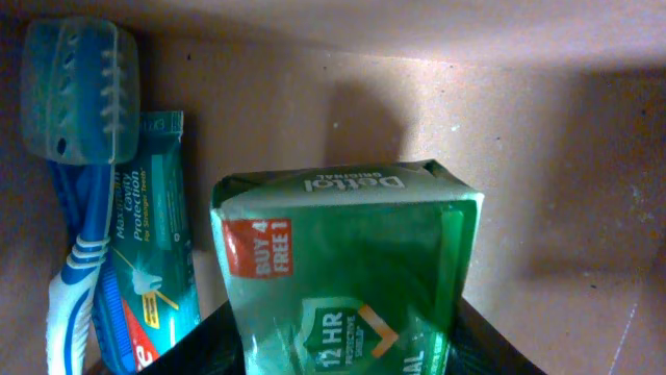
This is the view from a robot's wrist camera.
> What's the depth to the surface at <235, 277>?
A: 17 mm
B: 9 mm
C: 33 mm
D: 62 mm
D
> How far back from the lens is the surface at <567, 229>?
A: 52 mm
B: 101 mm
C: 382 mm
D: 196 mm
B
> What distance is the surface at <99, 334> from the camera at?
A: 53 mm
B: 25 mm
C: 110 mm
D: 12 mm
C
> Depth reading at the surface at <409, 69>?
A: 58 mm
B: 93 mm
B
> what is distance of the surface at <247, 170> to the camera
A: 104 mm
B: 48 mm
A
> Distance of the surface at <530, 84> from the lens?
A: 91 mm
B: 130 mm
A
